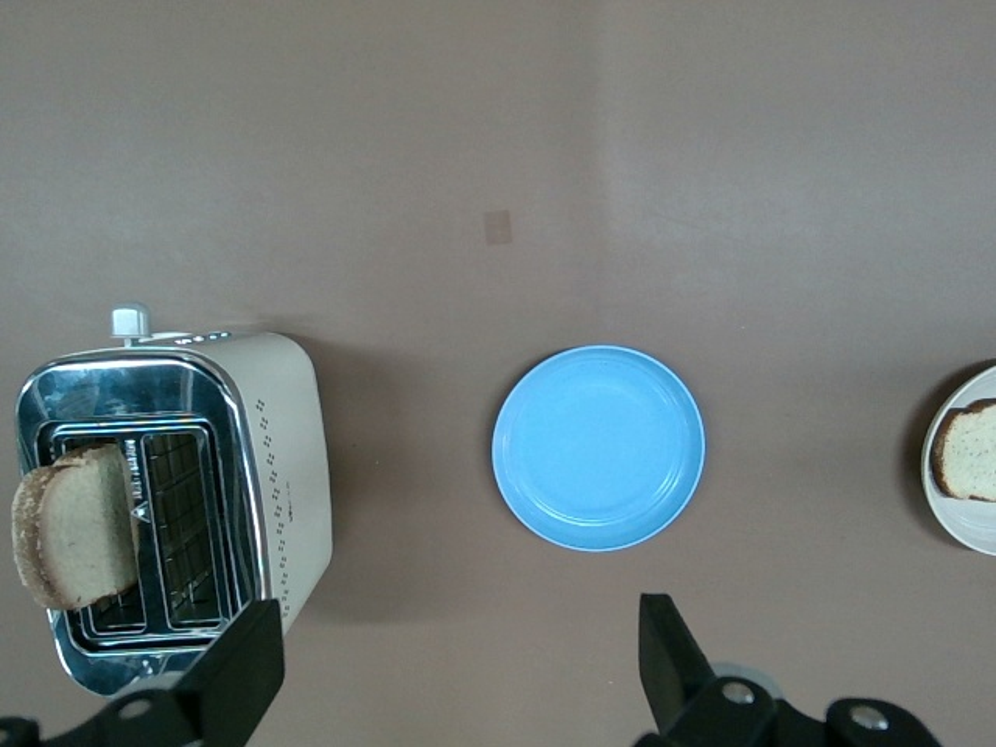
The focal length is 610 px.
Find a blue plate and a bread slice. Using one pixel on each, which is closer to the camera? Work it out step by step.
Blue plate: pixel (599, 434), depth ~ 57.4 cm
Bread slice: pixel (73, 525), depth ~ 37.6 cm
Depths: 37.6 < 57.4
Closer to the camera: bread slice
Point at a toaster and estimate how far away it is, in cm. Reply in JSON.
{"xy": [212, 413], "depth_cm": 39.0}
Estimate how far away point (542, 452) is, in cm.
57.6
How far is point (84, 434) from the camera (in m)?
0.390
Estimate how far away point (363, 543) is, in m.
0.595
